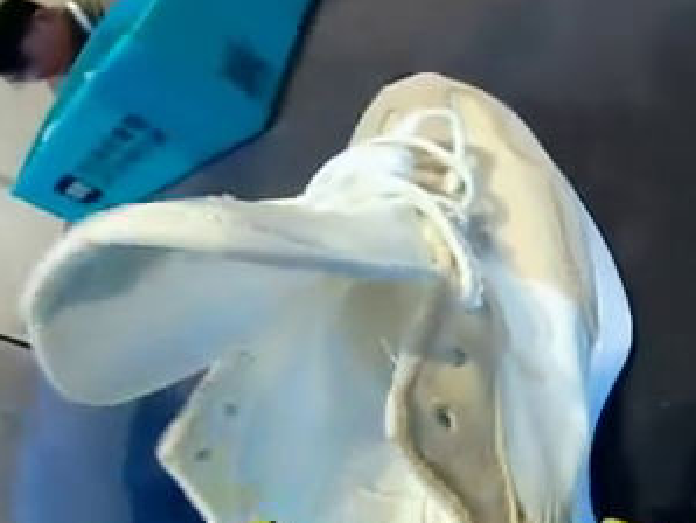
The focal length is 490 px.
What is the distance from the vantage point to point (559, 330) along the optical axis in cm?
12.7

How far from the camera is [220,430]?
0.127m

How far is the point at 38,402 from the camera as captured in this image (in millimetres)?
606

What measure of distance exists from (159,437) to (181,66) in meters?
0.274

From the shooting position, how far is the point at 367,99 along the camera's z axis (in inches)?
12.70

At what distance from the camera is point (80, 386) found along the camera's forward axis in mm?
93

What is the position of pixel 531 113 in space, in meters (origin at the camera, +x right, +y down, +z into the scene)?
(0.089, -0.079, 0.232)

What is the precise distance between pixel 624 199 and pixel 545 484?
0.140 m

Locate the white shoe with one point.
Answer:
(409, 451)

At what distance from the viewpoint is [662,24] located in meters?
0.203

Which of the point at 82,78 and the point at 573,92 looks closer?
the point at 573,92

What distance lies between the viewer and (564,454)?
0.103 meters

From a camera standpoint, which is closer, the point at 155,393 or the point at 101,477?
the point at 155,393

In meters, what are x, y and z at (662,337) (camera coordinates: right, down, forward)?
(0.114, 0.025, 0.152)

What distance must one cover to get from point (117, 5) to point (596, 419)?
2.475ft

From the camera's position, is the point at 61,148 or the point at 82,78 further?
the point at 82,78

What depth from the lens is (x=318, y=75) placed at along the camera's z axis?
379 millimetres

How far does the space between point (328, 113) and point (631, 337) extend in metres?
0.259
